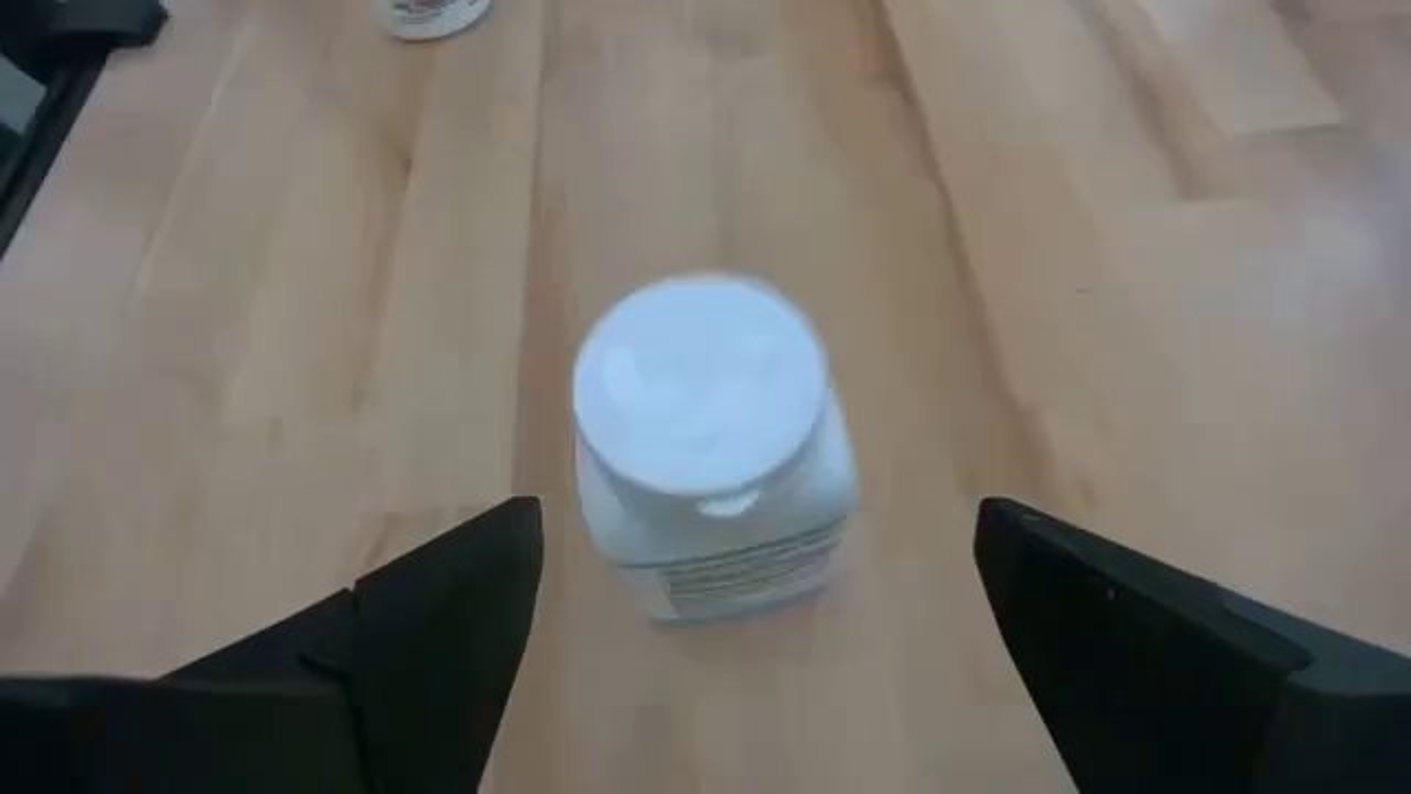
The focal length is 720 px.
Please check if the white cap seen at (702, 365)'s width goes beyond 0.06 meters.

nope

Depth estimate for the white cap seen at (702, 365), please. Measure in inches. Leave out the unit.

4.3

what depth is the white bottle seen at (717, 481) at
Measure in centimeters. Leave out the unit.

10.0

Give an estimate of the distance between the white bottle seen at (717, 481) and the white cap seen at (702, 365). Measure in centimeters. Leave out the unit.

1.9

